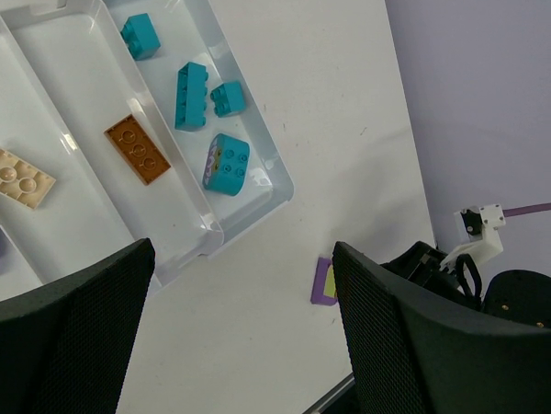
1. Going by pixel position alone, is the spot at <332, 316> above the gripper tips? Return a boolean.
false
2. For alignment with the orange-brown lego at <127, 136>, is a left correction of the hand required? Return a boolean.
true
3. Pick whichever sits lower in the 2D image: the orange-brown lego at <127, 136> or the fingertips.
the fingertips
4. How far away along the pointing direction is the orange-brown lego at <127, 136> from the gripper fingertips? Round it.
about 0.19m
